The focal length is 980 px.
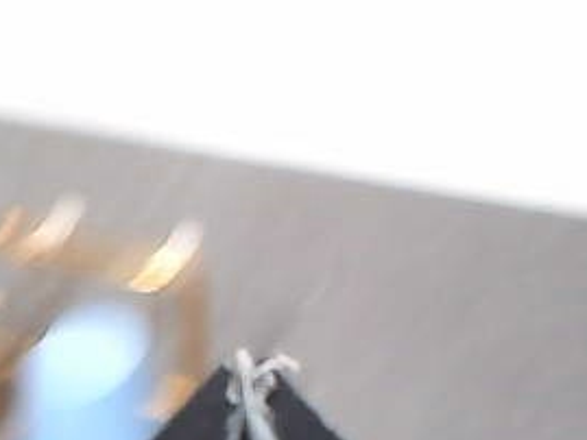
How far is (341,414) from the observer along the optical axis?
66.8 centimetres

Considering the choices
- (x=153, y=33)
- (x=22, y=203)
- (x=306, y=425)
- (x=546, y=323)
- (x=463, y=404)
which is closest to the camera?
(x=306, y=425)

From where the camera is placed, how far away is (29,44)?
3.070 ft

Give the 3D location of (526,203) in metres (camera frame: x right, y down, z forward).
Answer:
(0.206, -0.015, 0.879)

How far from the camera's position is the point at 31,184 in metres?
0.854

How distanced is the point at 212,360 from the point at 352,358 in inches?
3.95

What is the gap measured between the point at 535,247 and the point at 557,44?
170mm

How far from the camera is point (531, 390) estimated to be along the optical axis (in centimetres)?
69.5

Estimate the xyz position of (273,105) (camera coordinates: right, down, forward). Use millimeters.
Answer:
(-18, -108, 918)

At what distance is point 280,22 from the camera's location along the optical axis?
2.849 ft

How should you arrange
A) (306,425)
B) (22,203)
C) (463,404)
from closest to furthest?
(306,425), (463,404), (22,203)

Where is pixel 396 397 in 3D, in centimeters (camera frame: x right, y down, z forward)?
(7.0, 12.2, 68.2)

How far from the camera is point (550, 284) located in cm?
79.0

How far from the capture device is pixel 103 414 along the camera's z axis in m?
0.487

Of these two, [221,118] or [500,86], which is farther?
[221,118]

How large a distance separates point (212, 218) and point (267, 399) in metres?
0.715

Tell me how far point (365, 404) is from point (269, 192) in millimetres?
251

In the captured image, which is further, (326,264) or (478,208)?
(478,208)

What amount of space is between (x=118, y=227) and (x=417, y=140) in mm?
288

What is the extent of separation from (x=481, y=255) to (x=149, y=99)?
0.353 m

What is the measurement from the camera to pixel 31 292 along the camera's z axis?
745mm

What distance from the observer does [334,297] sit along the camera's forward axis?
2.500 feet

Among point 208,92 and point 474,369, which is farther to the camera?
point 208,92
